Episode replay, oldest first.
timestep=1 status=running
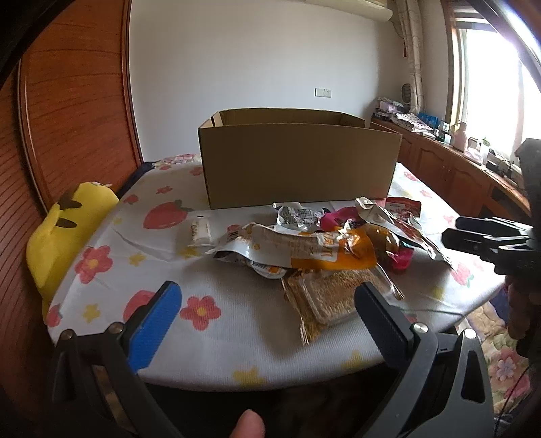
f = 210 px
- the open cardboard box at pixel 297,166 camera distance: 10.9 inches.
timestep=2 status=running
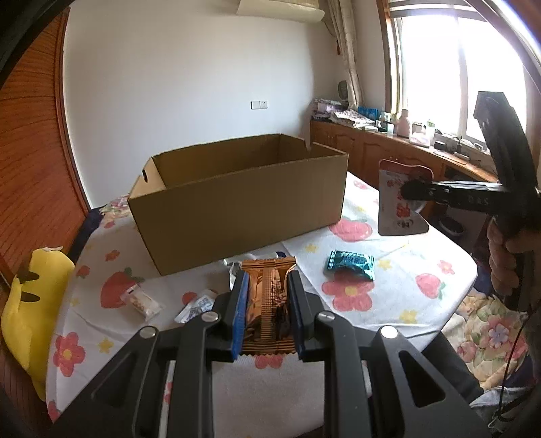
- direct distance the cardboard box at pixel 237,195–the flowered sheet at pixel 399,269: 9.4 inches.
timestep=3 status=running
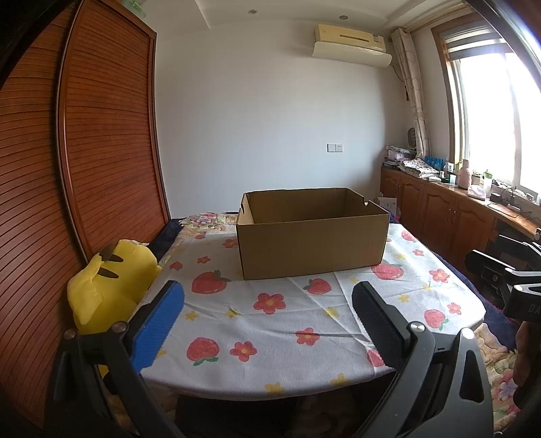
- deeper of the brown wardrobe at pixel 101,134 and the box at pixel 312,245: The brown wardrobe.
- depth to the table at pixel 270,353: 9.5 inches.
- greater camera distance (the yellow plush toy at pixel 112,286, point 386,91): Point 386,91.
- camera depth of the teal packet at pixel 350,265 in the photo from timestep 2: 9.6 inches.
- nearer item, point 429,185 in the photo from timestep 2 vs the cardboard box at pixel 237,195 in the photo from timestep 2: Point 429,185 in the photo from timestep 2.
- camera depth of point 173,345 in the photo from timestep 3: 9.7 inches.
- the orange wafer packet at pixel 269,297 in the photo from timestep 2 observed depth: 4.4 inches.
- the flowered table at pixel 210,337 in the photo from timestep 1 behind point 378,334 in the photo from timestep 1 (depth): 2.9 inches.
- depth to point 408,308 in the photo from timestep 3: 11.0 inches.
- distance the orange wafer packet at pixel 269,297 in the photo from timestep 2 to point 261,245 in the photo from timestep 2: 7.4 inches.
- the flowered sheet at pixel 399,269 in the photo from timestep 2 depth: 9.6 inches.
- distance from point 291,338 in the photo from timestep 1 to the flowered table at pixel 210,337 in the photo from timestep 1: 2.6 inches.
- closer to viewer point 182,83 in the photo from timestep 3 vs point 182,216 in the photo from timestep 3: Point 182,83 in the photo from timestep 3.
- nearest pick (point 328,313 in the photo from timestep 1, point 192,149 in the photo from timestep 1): Point 328,313 in the photo from timestep 1.
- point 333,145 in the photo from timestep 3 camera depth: 79.2 inches.
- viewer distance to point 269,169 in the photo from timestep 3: 82.9 inches.
